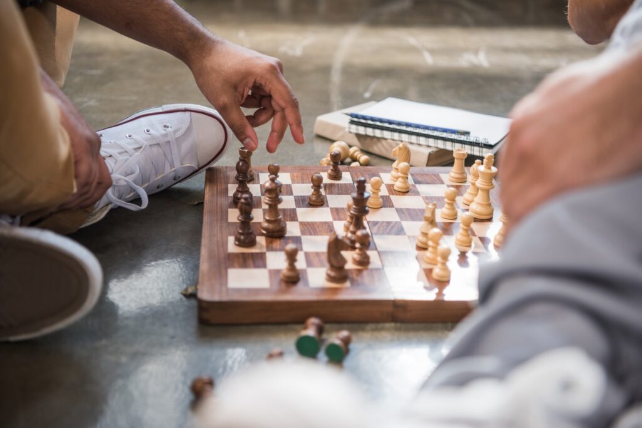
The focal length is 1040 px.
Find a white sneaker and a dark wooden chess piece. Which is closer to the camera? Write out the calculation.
White sneaker: at (157, 153), depth ≈ 121.6 cm
Dark wooden chess piece: at (357, 211), depth ≈ 107.5 cm
Depths: 107.5 < 121.6
Answer: dark wooden chess piece
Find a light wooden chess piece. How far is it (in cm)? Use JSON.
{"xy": [484, 190], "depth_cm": 116.3}
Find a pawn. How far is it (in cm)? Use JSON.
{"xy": [310, 338], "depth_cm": 93.2}
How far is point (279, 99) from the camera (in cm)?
117.9
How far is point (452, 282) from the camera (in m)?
1.020
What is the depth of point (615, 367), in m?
0.743
